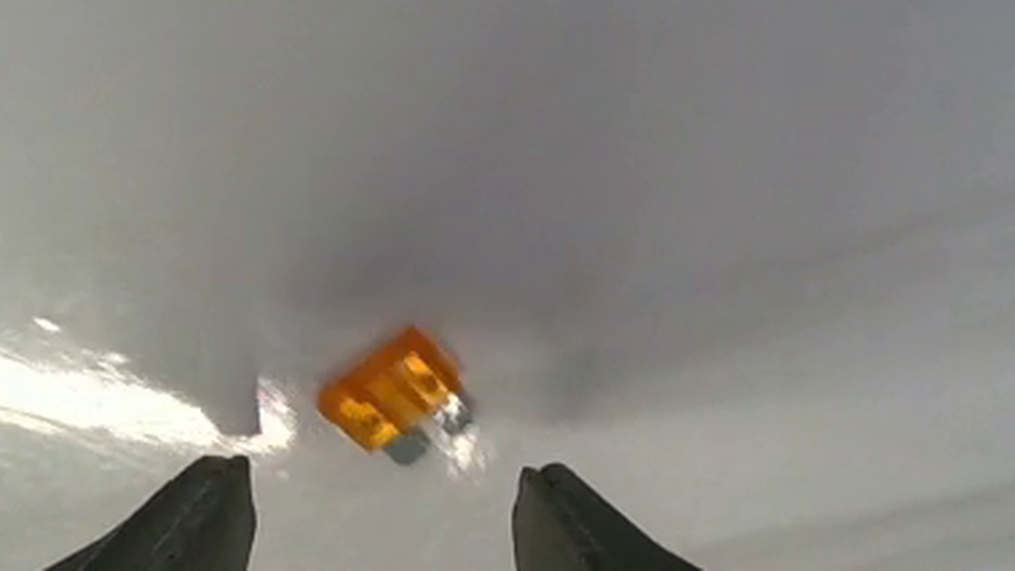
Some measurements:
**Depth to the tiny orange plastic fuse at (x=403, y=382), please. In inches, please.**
Close to 6.0 inches.

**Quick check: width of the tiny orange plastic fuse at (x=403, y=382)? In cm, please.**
1.3 centimeters

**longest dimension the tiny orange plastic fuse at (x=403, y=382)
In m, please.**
Best guess, 0.019 meters.

